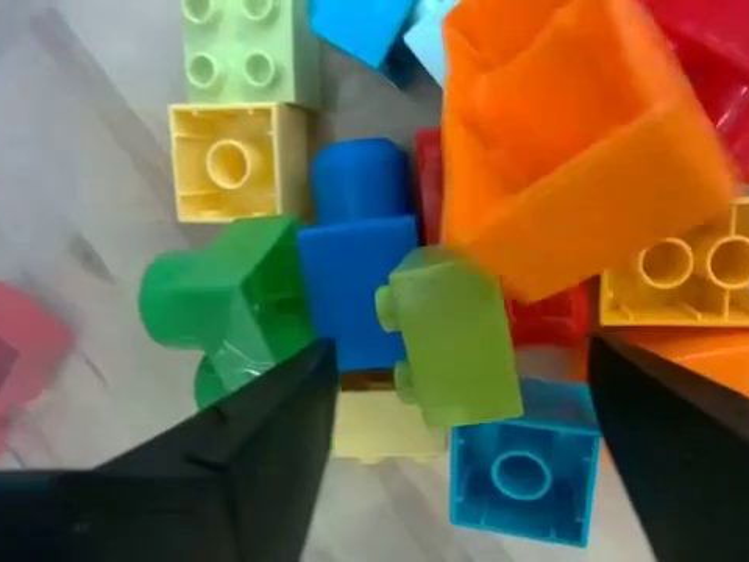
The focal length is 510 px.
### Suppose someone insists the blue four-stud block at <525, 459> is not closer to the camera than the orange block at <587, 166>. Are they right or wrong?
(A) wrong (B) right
B

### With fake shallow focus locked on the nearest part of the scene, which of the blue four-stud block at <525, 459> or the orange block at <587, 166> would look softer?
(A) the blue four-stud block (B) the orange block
A

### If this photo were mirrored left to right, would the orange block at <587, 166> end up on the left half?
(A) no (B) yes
B

